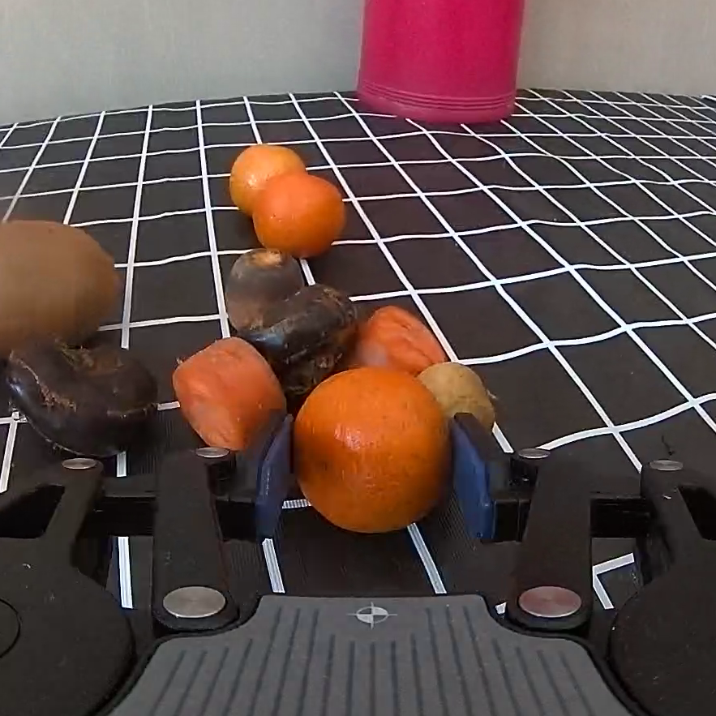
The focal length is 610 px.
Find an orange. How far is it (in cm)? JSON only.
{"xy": [370, 432], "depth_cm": 12.6}
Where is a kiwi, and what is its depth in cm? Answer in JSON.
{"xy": [32, 282], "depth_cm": 17.6}
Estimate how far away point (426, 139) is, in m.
0.408
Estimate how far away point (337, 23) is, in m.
0.494
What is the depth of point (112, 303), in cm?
20.2
